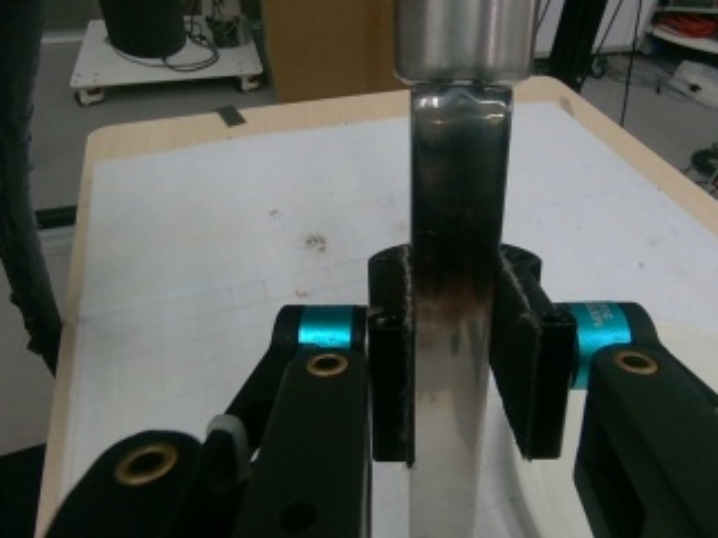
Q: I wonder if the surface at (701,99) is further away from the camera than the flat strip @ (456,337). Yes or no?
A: Yes.
